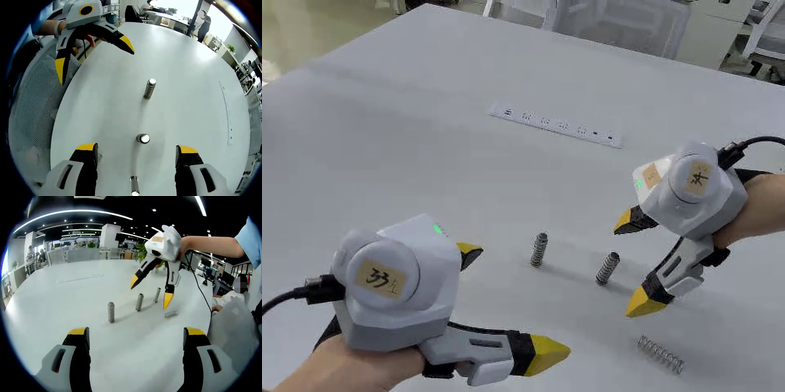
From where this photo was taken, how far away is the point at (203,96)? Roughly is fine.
21 centimetres

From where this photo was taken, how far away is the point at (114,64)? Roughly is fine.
23 centimetres

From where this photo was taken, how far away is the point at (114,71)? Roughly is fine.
22 centimetres

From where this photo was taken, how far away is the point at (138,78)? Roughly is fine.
22 centimetres

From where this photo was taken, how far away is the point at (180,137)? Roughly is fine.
16 centimetres

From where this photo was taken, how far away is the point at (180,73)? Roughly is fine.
24 centimetres

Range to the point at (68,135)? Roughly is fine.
15 centimetres

